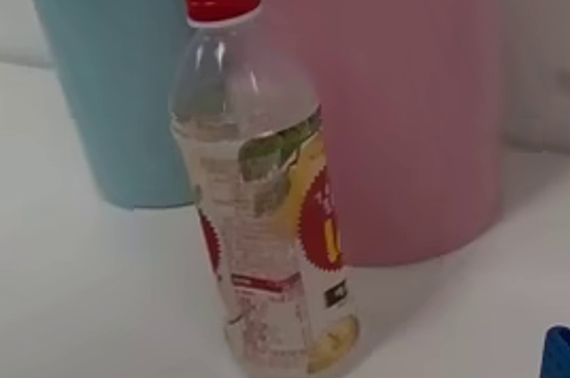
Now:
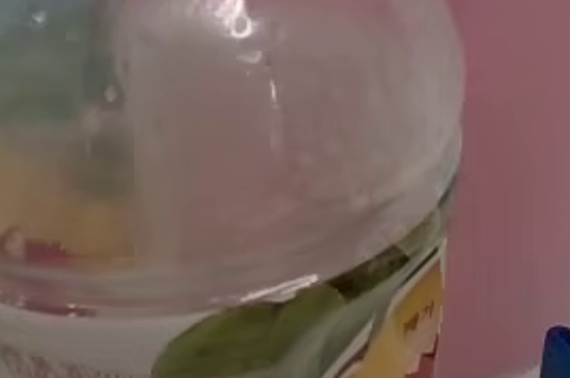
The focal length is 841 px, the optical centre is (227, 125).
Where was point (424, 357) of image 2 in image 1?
[320, 171]
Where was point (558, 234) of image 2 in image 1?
[436, 179]
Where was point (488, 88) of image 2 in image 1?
[381, 109]
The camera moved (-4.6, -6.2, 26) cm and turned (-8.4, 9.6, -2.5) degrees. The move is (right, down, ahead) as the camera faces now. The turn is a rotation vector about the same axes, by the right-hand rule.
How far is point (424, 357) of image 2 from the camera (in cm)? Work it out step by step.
Match in image 1: (320, 171)
Lens distortion: small
Without the rotation = (320, 171) rotated by (8.4, -9.6, 2.5) degrees = (179, 48)
Disparity in y = 48 - 357 = -309 px
Pixels from centre = 48 - 125 = -77 px
Depth = (focal length * move down - pixels from centre * move ahead) / disparity = (841 * (-6.2) - (-77) * 26) / (-309) = (-5214.2 - (-2002)) / (-309) = -3212.2 / (-309) = 10.4 cm
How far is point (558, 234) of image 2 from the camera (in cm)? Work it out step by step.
Match in image 1: (436, 179)
Lens distortion: small
Without the rotation = (436, 179) rotated by (8.4, -9.6, 2.5) degrees = (291, 61)
Disparity in x = 291 - 558 = -267 px
Pixels from centre = 291 - 227 = 64 px
Depth = (focal length * move right - pixels from centre * move ahead) / disparity = (841 * (-4.6) - 64 * 26) / (-267) = (-3868.6 - 1664) / (-267) = -5532.6 / (-267) = 20.7 cm
